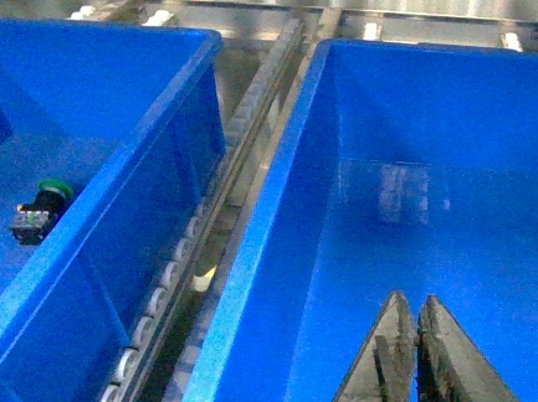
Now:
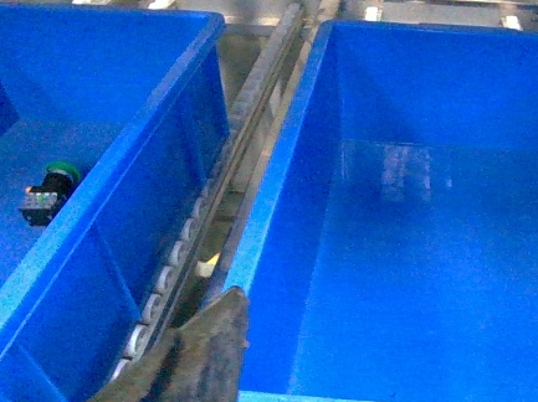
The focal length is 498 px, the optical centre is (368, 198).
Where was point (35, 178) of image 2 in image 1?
[27, 195]
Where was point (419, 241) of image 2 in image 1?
[415, 263]
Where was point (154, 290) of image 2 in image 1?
[145, 313]
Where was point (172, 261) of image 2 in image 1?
[164, 282]
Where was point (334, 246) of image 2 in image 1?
[330, 267]
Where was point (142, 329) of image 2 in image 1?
[131, 353]
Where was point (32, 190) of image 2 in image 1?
[24, 208]
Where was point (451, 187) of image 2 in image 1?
[449, 208]
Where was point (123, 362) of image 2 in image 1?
[111, 389]
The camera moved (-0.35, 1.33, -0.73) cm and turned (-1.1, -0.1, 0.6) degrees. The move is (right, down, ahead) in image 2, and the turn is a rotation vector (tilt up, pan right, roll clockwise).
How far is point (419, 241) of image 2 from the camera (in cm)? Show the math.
Match in image 1: (415, 263)
Lens distortion: small
With the camera's turn undone = (415, 263) rotated by (1.1, 0.1, -0.6) degrees = (416, 253)
Disparity in y = 253 − 241 = 12 px
Pixels from centre = 253 − 198 = 55 px
Depth = (focal length × move down − pixels from centre × move ahead) / disparity = (498 × 1.33 − 55 × (-0.73)) / 12 = (662.34 − (-40.15)) / 12 = 702.49 / 12 = 58.5 cm
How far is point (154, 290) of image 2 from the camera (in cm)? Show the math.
Match in image 1: (145, 313)
Lens distortion: small
With the camera's turn undone = (145, 313) rotated by (1.1, 0.1, -0.6) degrees = (148, 305)
Disparity in y = 305 − 290 = 15 px
Pixels from centre = 305 − 198 = 107 px
Depth = (focal length × move down − pixels from centre × move ahead) / disparity = (498 × 1.33 − 107 × (-0.73)) / 15 = (662.34 − (-78.11)) / 15 = 740.45 / 15 = 49.4 cm
